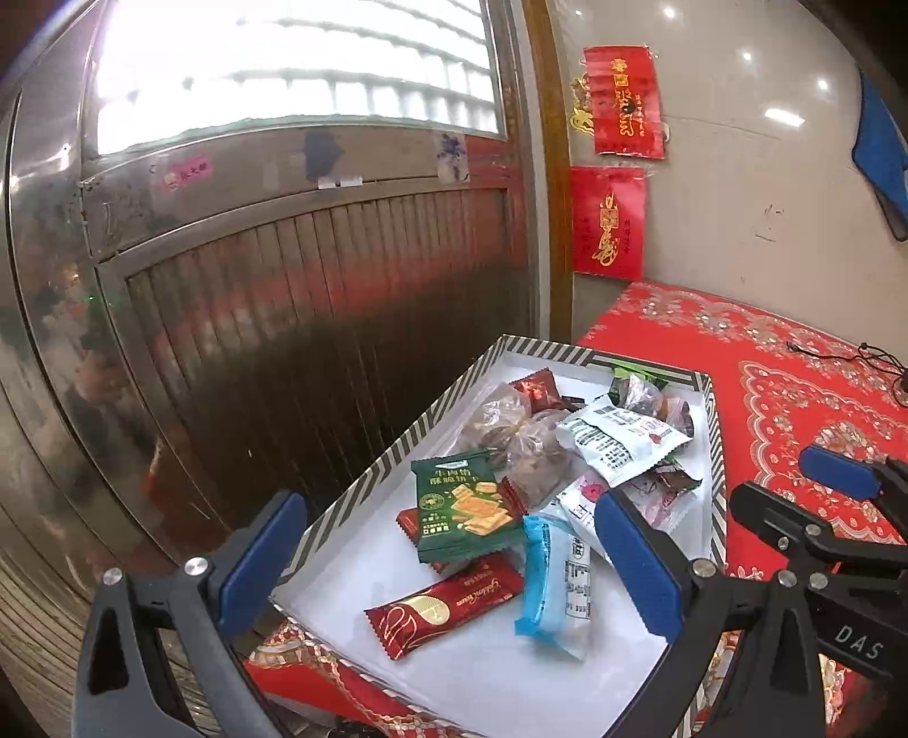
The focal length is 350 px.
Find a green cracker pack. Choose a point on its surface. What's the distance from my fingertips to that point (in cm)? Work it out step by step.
Where the fingertips would meet: pixel (447, 482), depth ≈ 13.1 cm
Green cracker pack: pixel (465, 516), depth ≈ 17.3 cm
Forward = object depth - fingertip depth = 17.3 - 13.1 = 4.2 cm
Right of the fingertips ≈ 0.9 cm
Down from the fingertips ≈ 3.0 cm
Straight-line distance = √(forward² + right² + down²) = √(4.2² + 0.9² + 3.0²) = 5.2 cm
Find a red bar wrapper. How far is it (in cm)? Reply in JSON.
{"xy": [417, 619], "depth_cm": 15.1}
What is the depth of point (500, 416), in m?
0.242
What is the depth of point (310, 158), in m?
0.265
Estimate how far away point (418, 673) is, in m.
0.133
